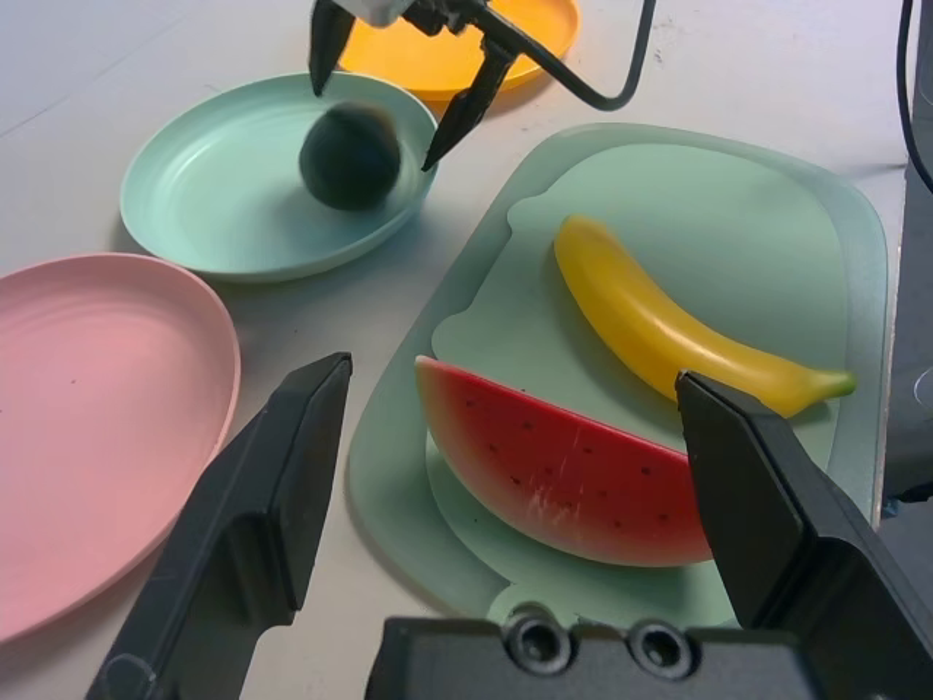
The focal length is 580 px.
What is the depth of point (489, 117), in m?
0.39
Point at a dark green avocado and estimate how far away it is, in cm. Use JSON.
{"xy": [352, 153], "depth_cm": 30.8}
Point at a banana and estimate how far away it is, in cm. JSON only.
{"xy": [636, 320], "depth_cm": 24.4}
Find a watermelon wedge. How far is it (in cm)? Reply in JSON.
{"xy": [591, 489], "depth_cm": 18.2}
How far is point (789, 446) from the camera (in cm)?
9.2
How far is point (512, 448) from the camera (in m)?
0.19
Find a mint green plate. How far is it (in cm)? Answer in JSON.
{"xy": [215, 200], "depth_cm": 34.8}
